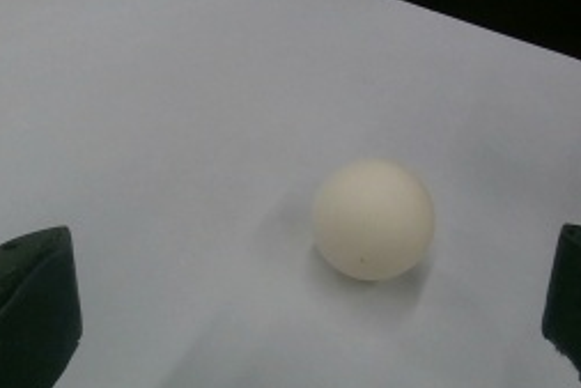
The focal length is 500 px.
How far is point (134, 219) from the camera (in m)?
0.18
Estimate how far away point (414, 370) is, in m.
0.15
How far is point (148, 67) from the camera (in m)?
0.26
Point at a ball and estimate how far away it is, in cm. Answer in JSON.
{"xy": [373, 219], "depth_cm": 15.3}
